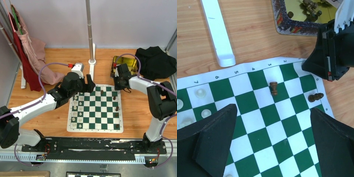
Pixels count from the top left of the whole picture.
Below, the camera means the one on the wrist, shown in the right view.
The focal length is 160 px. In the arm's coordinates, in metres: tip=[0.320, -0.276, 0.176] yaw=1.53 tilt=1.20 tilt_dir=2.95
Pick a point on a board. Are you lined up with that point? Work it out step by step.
Board: pixel (262, 121)
Going straight down, the gripper lands at: (242, 123)
Gap right in the image ≈ 0.038 m
Gap up in the image ≈ 0.005 m
Image right, in the arm's axes = (cos(yaw), sin(yaw)) = (cos(1.53), sin(1.53)) = (0.041, 0.999)
Image up, in the arm's axes = (-sin(yaw), cos(yaw)) = (-0.999, 0.041)
Move = gap right × image right + gap up × image up = 0.038 × (0.041, 0.999) + 0.005 × (-0.999, 0.041) = (-0.003, 0.038) m
Target = tip + move = (0.320, -0.276) + (-0.003, 0.038) = (0.317, -0.238) m
Length of the move = √((-0.003)² + 0.038²) = 0.038 m
Lined up (within 0.02 m)? 0.038 ≥ 0.02, so no
